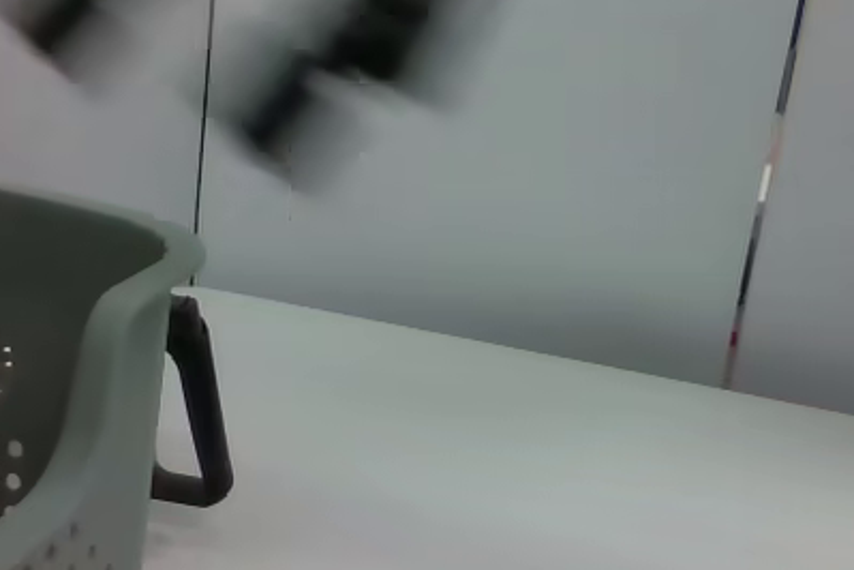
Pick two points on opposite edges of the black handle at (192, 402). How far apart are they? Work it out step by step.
Actual size ≈ 9.3 cm
Edges: (192, 301), (192, 506)
Size in the image = 506 - 301 = 205 px
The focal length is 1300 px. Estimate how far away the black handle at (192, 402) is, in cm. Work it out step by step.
Depth = focal length × actual size / size in the image = 1300 × 9.3 / 205 = 59.0 cm
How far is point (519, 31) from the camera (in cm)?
87.6
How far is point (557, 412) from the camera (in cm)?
78.2
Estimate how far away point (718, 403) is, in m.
0.828
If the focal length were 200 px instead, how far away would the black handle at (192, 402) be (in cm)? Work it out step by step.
Depth = focal length × actual size / size in the image = 200 × 9.3 / 205 = 9.1 cm
